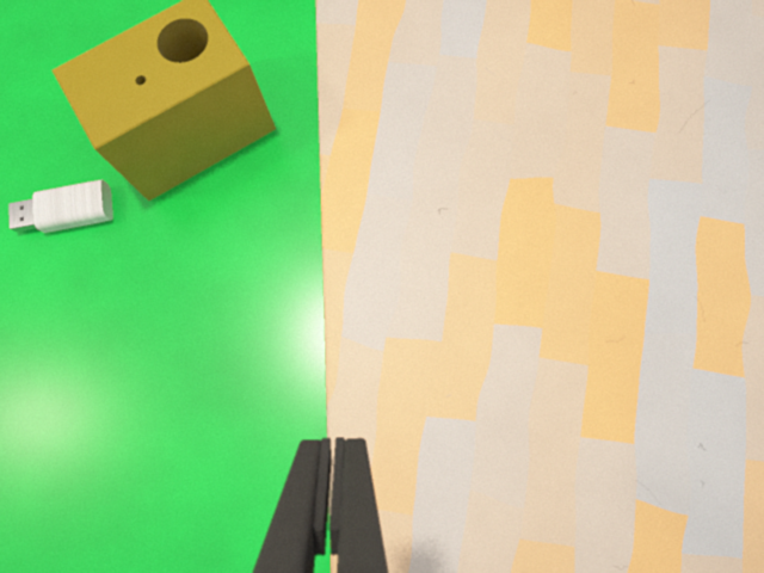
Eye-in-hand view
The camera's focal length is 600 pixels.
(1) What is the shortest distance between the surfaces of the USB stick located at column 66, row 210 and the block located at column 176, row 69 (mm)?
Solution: 11 millimeters
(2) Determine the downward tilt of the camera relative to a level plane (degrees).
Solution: 75 deg
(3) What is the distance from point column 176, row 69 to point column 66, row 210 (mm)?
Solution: 81 millimeters
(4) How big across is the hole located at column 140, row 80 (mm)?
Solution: 4 millimeters
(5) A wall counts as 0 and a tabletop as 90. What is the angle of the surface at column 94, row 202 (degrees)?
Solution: 88 deg
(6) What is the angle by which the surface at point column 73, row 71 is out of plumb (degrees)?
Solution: 90 deg
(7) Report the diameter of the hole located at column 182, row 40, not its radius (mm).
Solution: 20 millimeters
